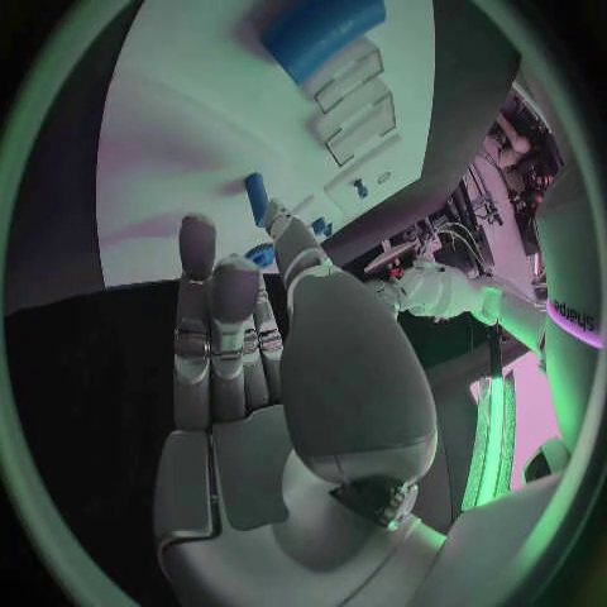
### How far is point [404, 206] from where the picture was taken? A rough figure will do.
39 cm

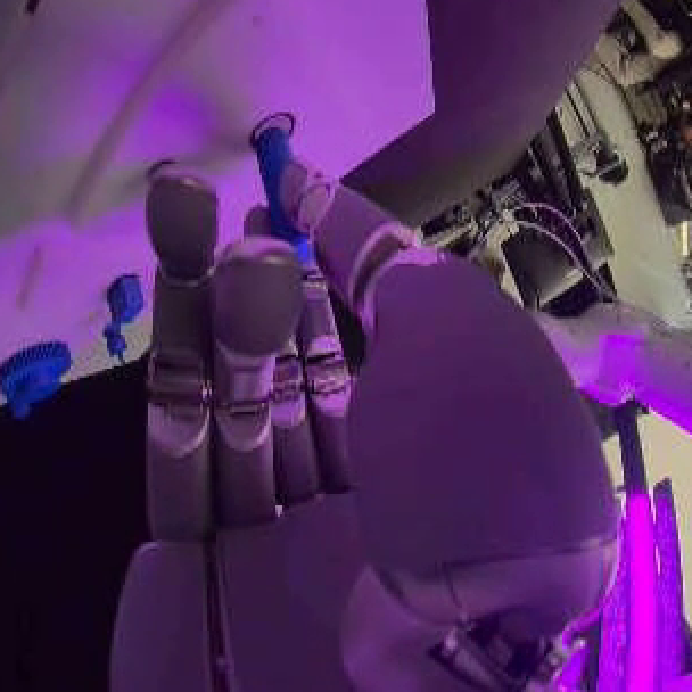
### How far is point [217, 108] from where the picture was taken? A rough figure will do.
10 cm

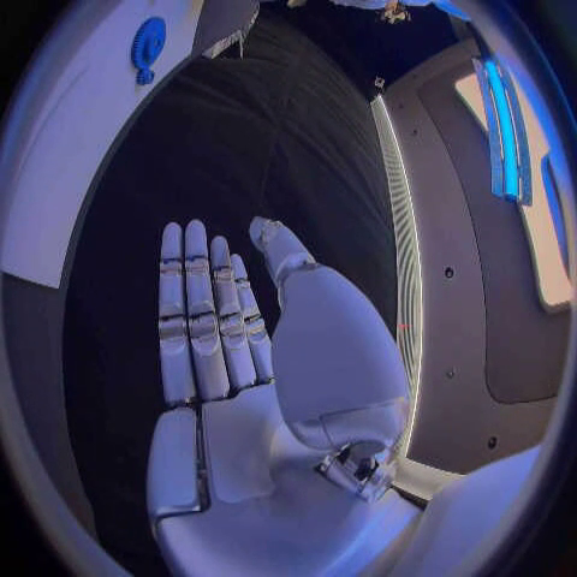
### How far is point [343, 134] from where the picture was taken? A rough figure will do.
106 cm

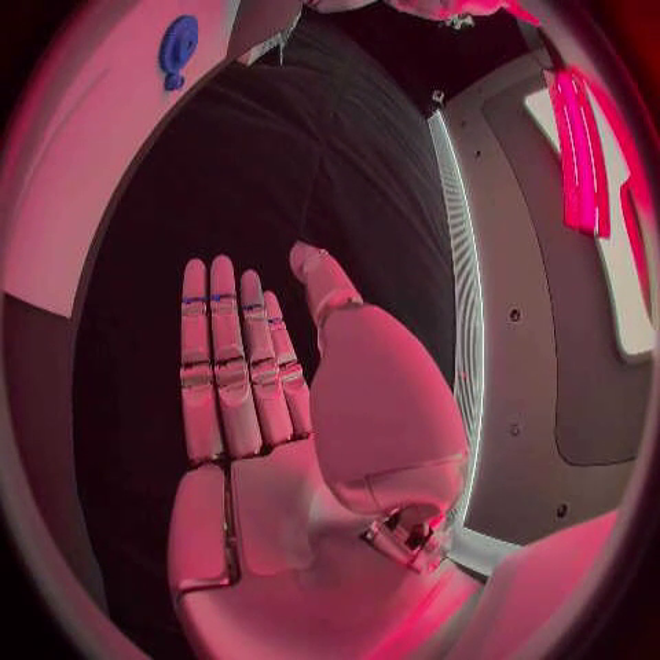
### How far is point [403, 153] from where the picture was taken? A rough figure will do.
113 cm

